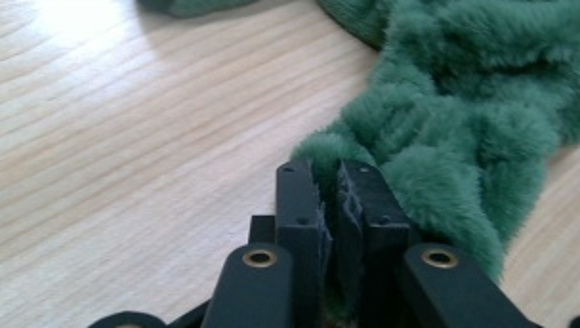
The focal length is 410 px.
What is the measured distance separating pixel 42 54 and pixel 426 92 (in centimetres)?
11.9

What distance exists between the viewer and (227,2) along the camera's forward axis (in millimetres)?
151

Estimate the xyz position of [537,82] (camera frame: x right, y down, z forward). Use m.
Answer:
(0.074, -0.024, 0.126)

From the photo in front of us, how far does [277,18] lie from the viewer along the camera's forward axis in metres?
0.158

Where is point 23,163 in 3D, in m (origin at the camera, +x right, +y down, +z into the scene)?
(-0.072, 0.000, 0.109)

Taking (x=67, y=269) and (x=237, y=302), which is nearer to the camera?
(x=237, y=302)

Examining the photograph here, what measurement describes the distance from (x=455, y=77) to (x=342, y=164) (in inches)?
2.28

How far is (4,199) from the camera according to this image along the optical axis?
0.337ft

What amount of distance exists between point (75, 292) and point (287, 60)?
0.322ft

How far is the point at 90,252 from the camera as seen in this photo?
9.9 cm

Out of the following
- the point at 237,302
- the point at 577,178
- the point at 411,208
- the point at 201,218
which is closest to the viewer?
the point at 237,302

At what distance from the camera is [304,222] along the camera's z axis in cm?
7.6

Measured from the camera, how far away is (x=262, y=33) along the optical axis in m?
0.152

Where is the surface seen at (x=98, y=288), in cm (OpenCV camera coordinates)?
(-4.5, 3.0, 9.5)

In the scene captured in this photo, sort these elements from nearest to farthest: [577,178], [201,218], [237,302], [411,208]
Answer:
[237,302] → [411,208] → [201,218] → [577,178]

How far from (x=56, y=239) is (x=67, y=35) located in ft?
0.241

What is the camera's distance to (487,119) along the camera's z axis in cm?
10.6

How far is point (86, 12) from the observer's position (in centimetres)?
14.4

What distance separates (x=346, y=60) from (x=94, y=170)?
0.304ft

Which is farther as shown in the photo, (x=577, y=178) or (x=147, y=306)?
(x=577, y=178)

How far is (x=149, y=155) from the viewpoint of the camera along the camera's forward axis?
11.7 centimetres

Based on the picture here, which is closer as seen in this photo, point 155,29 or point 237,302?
point 237,302

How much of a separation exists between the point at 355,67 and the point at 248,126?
48 mm
